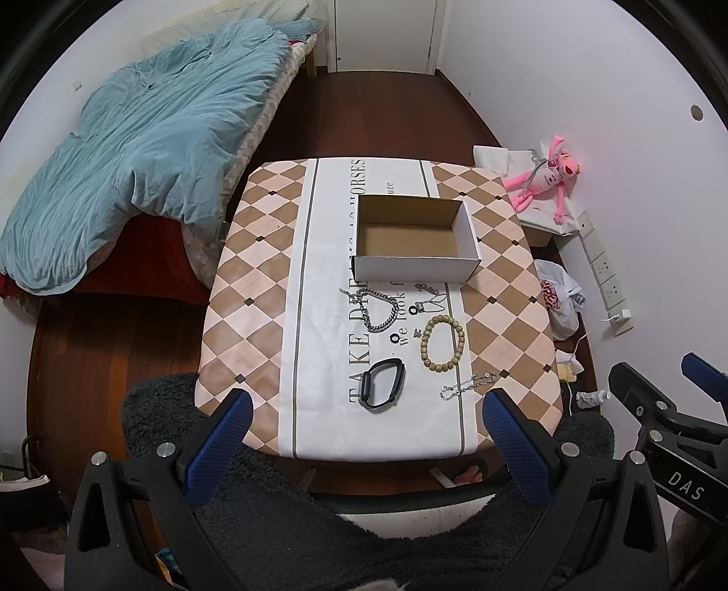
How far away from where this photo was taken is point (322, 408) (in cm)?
34.8

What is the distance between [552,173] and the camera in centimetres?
75.2

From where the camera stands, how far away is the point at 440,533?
0.926 feet

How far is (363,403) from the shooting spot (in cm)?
35.2

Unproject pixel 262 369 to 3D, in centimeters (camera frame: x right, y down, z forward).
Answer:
(-14.5, 8.5, 36.6)

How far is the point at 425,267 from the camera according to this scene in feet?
1.257

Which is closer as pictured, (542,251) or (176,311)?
(176,311)

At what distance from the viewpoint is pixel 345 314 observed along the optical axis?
0.403m

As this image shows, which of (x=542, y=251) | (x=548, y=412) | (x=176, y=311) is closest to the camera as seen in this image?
(x=548, y=412)

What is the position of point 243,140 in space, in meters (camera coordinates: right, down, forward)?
(-0.321, -0.443, 0.583)

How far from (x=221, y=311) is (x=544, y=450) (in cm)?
43.8

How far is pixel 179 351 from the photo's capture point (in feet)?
2.630

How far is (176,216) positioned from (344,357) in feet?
1.352

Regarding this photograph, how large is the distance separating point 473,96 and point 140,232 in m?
1.913

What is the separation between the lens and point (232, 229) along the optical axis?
1.524 ft

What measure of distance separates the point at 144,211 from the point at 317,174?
36.8 cm

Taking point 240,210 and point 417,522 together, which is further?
point 240,210

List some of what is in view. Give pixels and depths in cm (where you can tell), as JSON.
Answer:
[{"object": "thin silver chain bracelet", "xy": [468, 385]}, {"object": "black watch band", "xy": [382, 385]}, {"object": "blue duvet", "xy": [136, 160]}, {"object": "low table", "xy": [255, 291], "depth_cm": 41.4}, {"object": "open empty cardboard box", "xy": [415, 237], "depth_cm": 45.8}, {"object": "silver chain necklace", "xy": [378, 309]}]
